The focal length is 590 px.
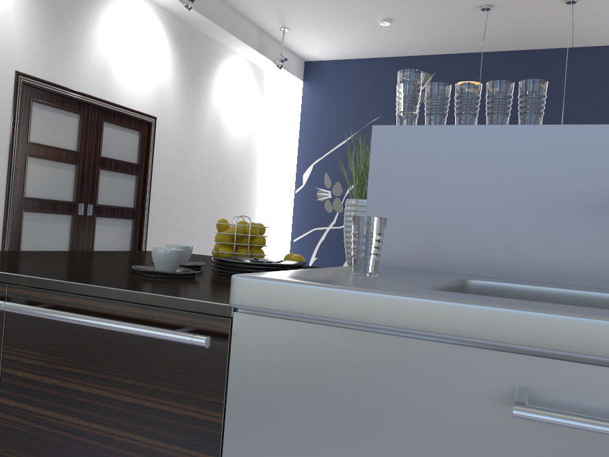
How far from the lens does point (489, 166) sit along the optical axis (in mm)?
1529

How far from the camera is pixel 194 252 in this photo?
699 centimetres

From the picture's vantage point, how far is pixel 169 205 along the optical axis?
647 centimetres

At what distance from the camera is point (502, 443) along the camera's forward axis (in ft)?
2.73

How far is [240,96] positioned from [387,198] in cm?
640

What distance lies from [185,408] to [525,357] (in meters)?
0.57

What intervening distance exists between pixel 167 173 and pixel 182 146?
16.0 inches

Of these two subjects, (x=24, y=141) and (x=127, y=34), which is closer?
(x=24, y=141)

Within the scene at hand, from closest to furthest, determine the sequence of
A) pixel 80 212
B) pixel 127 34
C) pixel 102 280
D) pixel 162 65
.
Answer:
pixel 102 280, pixel 80 212, pixel 127 34, pixel 162 65

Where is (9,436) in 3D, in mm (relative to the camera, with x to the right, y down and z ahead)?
(-608, 429, 1205)

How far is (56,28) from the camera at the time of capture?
4.88 meters

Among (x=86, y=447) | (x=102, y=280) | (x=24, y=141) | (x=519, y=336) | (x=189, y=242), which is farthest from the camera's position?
(x=189, y=242)

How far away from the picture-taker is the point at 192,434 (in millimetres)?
1030

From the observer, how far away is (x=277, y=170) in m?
8.87

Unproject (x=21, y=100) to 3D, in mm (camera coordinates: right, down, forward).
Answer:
(-2227, -1005, 4598)

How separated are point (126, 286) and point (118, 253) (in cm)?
106

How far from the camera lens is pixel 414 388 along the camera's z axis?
34.7 inches

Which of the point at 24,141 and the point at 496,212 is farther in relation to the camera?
the point at 24,141

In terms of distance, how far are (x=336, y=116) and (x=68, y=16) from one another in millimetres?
4327

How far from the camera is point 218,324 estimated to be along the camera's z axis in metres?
1.02

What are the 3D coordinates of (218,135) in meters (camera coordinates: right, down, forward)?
(-1.06, -1.15, 7.30)

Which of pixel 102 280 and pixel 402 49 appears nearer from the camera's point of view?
pixel 102 280

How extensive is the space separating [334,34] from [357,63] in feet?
3.32
